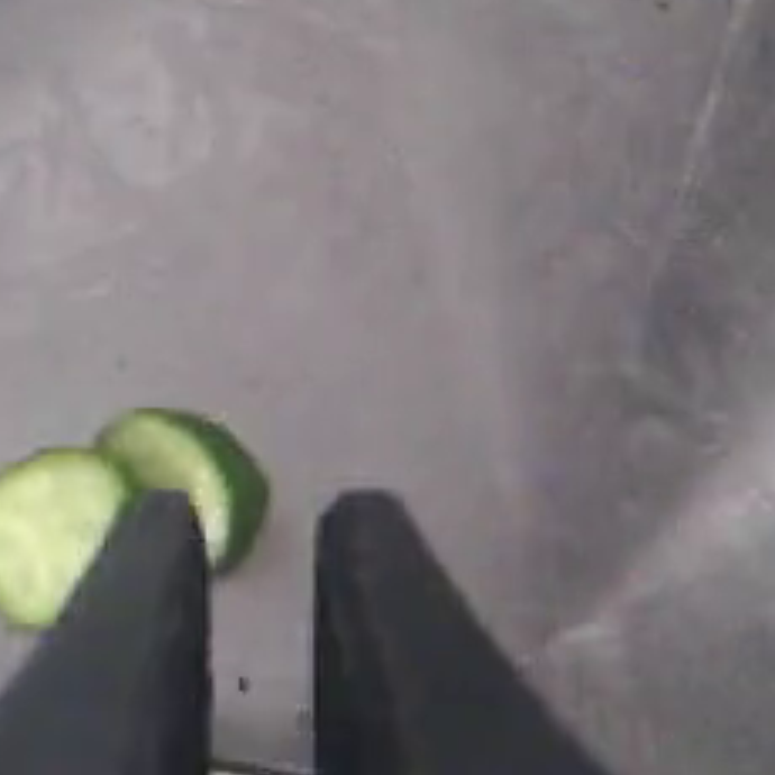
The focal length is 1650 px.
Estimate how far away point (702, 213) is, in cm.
22.6
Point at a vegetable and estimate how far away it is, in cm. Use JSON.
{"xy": [180, 449], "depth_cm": 21.4}
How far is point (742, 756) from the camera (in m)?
0.204
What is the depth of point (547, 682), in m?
0.209
